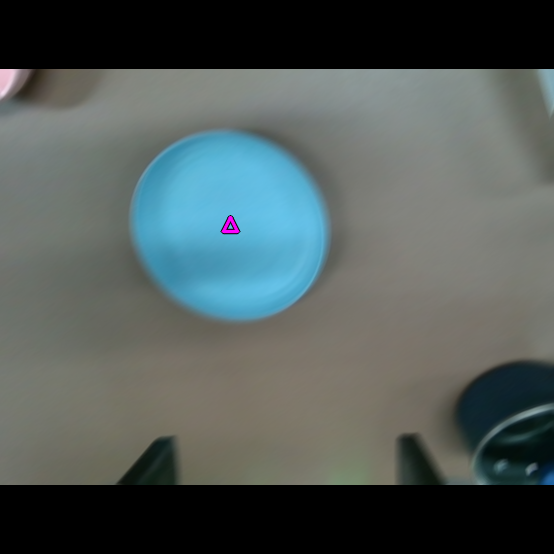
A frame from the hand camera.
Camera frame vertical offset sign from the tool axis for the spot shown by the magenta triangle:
Up
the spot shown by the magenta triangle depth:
0.40 metres
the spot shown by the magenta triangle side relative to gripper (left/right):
Left
